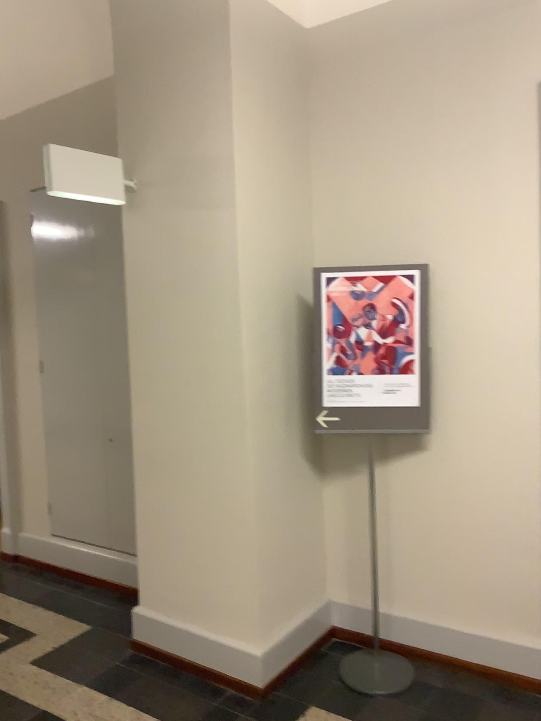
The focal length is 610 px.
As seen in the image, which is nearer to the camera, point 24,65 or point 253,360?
point 253,360

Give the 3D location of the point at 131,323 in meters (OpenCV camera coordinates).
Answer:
(-0.68, -0.18, 2.96)

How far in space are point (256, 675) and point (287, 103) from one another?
2.54 m

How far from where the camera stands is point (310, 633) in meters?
2.88

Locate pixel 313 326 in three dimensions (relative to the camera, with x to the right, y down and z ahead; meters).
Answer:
(0.20, -0.15, 2.78)

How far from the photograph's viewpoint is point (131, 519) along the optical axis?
3.65m

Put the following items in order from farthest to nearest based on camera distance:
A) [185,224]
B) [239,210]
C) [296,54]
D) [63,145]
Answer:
[63,145], [296,54], [185,224], [239,210]

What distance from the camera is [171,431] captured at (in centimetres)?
283

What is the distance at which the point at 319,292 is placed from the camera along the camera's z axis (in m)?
2.67

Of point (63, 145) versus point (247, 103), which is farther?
point (63, 145)

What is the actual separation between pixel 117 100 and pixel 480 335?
88.7 inches

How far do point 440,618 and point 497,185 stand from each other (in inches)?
76.3

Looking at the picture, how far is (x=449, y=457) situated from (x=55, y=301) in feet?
8.76

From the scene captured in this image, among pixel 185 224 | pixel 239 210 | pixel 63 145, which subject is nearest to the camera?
pixel 239 210

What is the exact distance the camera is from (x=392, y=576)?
9.59ft

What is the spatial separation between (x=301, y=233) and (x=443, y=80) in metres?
0.90

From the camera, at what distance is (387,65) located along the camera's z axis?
2748 millimetres

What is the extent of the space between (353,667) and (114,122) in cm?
311

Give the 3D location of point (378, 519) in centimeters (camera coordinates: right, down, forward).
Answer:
(52, 77, 294)

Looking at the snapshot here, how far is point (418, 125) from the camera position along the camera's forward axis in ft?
8.81

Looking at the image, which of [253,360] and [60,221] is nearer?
[253,360]

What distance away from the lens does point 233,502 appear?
2.63 metres

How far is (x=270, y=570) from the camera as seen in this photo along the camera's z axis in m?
2.65
